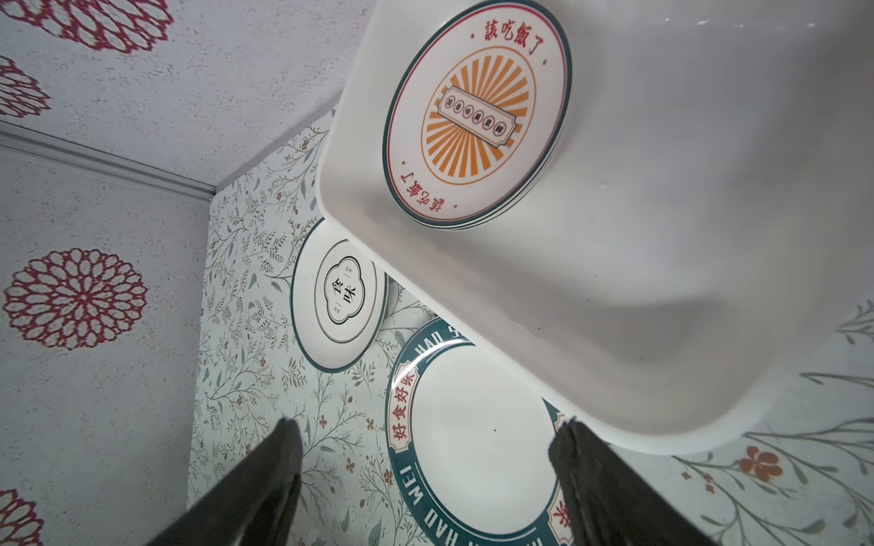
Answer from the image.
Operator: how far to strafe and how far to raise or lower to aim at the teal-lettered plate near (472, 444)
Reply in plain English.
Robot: 32 millimetres to the right and 153 millimetres down to line up with the teal-lettered plate near (472, 444).
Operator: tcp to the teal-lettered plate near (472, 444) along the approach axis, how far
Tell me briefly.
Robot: Close to 107 millimetres.
